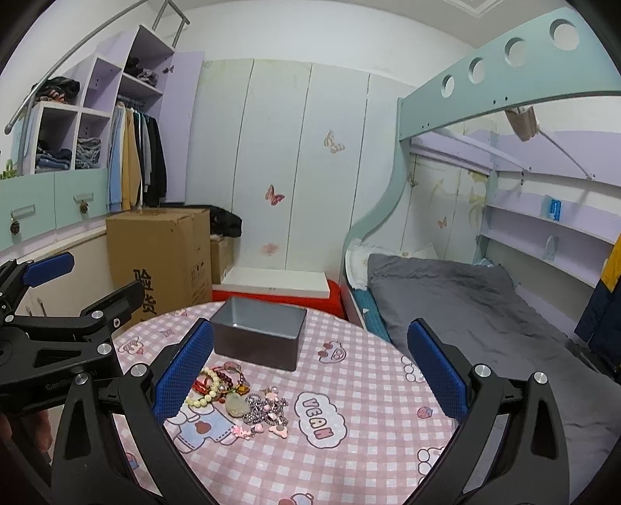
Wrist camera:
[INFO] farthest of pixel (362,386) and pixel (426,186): Pixel (426,186)
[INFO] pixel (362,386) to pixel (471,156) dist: 1.8 metres
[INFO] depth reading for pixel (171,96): 1.1 metres
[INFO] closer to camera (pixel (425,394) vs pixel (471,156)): Pixel (425,394)
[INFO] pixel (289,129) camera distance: 1.4 metres
